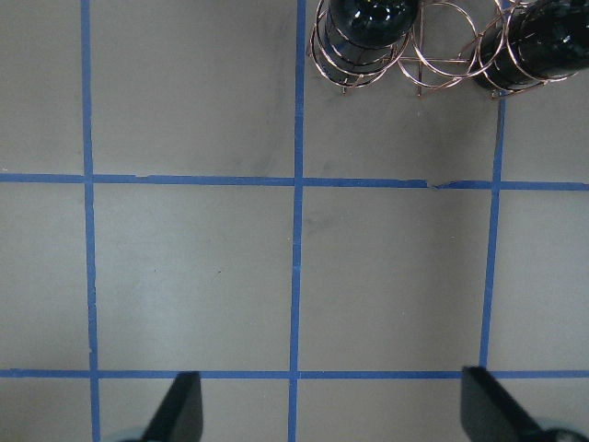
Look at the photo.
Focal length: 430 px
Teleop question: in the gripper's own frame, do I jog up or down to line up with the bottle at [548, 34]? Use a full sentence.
For pointing at the bottle at [548, 34], the required vertical shift in gripper coordinates is up.

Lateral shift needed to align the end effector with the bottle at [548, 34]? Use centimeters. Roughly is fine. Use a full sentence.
Taken left-right from the claw, the bottle at [548, 34] is located 20 cm right.

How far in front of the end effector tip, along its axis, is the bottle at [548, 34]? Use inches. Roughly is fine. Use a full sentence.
Moving straight along its axis, the tool tip reaches the level of the bottle at [548, 34] after 9 in.

